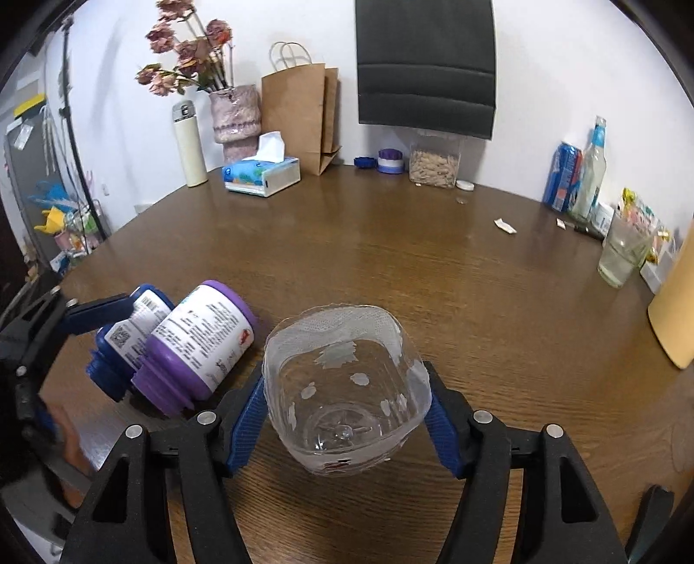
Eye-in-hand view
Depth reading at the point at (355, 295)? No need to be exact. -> 0.26 m
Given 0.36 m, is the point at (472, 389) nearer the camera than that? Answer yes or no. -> Yes
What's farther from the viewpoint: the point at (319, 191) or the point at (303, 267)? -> The point at (319, 191)
